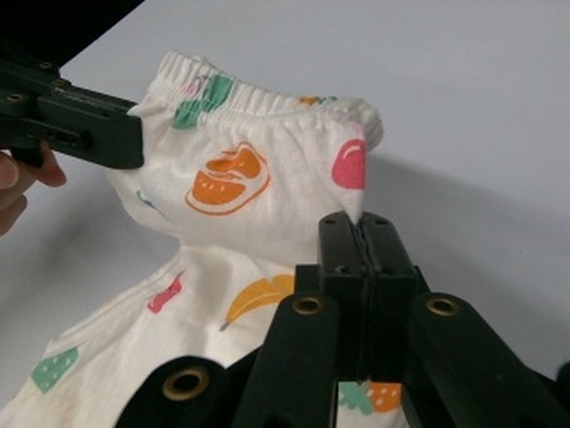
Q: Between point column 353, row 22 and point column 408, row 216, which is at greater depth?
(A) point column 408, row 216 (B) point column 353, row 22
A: B
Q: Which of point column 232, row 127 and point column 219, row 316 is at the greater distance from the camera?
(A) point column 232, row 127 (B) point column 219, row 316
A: B
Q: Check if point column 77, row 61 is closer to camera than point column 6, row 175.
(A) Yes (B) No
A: B
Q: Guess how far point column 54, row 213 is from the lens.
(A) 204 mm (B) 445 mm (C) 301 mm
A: C
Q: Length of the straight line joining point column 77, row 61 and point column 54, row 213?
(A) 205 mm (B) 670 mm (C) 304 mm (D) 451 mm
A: C
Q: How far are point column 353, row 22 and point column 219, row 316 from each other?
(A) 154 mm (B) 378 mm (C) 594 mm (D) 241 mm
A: D
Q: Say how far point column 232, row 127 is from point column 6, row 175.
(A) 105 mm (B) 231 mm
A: A
